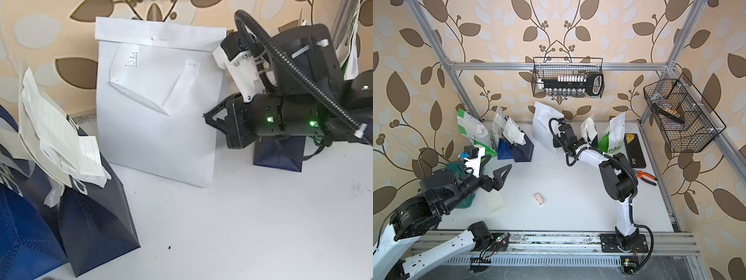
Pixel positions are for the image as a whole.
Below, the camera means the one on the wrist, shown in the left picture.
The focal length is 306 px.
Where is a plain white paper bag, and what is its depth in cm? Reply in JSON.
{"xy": [157, 134], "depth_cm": 56.8}
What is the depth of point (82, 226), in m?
0.392
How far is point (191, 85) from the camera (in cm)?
54.8
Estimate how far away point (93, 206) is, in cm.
37.4
